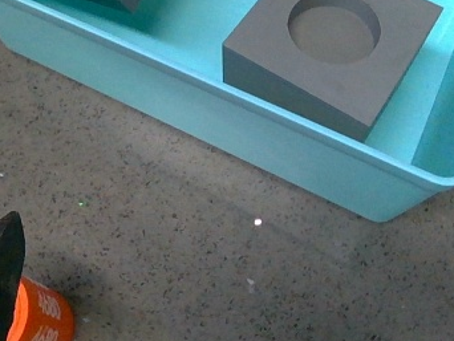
fingertips—the orange cylinder distance, in centimeters?
around 19.0 centimeters

find the forward offset of the gray cube at (325,45) from the fingertips along the tool axis
(Unit: centimeters)
around 20.0 centimeters

The gripper needs to line up with the gray cube at (325,45); what side-to-side move does that take, in centimeters?
7.0 centimeters to the right

